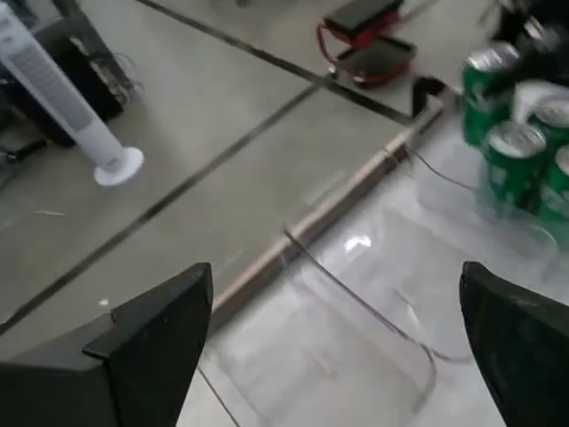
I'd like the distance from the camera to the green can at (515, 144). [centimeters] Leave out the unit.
42

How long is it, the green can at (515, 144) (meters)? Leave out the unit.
0.10

